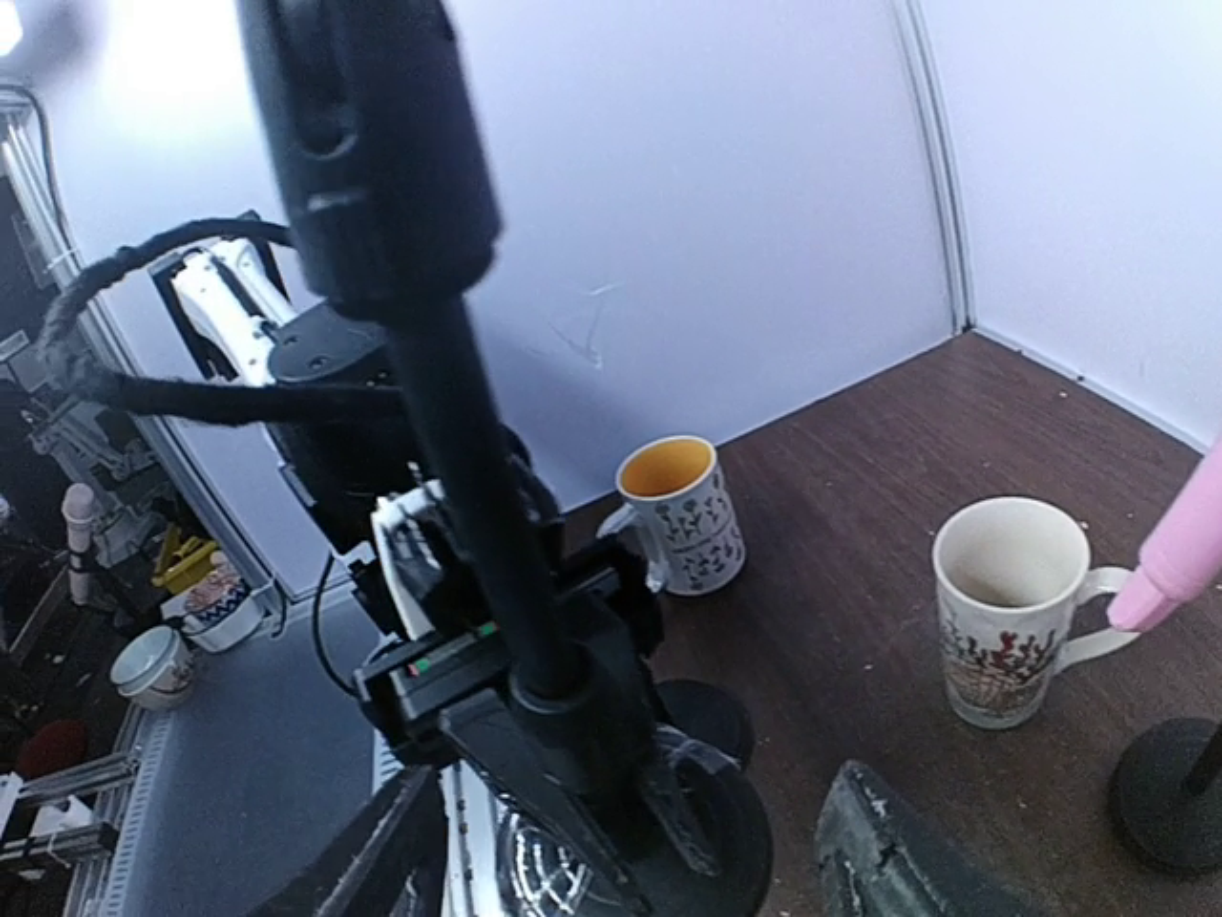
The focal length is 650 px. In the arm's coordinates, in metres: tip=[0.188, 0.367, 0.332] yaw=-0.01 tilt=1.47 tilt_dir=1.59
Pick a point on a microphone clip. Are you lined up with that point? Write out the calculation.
Microphone clip: pixel (363, 153)
Going straight down, the gripper lands: below the image
Offset right in the image ≈ 0.004 m
Offset up in the image ≈ 0.008 m
Image right, in the arm's axes = (cos(yaw), sin(yaw)) = (cos(-0.01), sin(-0.01)) = (1.000, -0.010)
Image up, in the arm's axes = (-sin(yaw), cos(yaw)) = (0.010, 1.000)
Move = offset right × image right + offset up × image up = 0.004 × (1.000, -0.010) + 0.008 × (0.010, 1.000) = (0.004, 0.008) m
Target = tip + move = (0.188, 0.367) + (0.004, 0.008) = (0.192, 0.375) m
Length of the move = √(0.004² + 0.008²) = 0.009 m
Lined up (within 0.02 m)? 0.009 < 0.02, so yes
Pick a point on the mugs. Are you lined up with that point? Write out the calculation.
Mugs: pixel (1003, 612)
Going straight down, the gripper lands: below the image
Offset right in the image ≈ 0.148 m
Offset up in the image ≈ 0.159 m
Image right, in the arm's axes = (cos(yaw), sin(yaw)) = (cos(-0.01), sin(-0.01)) = (1.000, -0.010)
Image up, in the arm's axes = (-sin(yaw), cos(yaw)) = (0.010, 1.000)
Move = offset right × image right + offset up × image up = 0.148 × (1.000, -0.010) + 0.159 × (0.010, 1.000) = (0.150, 0.158) m
Target = tip + move = (0.188, 0.367) + (0.150, 0.158) = (0.338, 0.525) m
Length of the move = √(0.150² + 0.158²) = 0.218 m
Lined up (within 0.02 m)? 0.218 ≥ 0.02, so no
